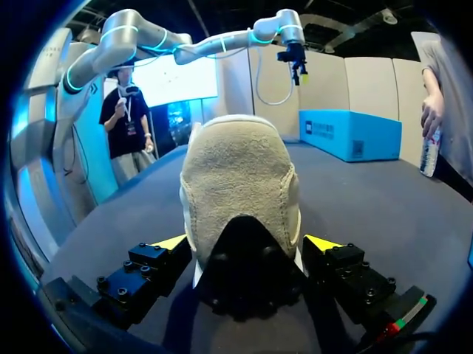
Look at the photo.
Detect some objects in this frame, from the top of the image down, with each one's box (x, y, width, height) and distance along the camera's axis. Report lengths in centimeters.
large display screen: [133, 55, 85, 52]; 132.1 cm
blue box: [299, 110, 103, 52]; 33.5 cm

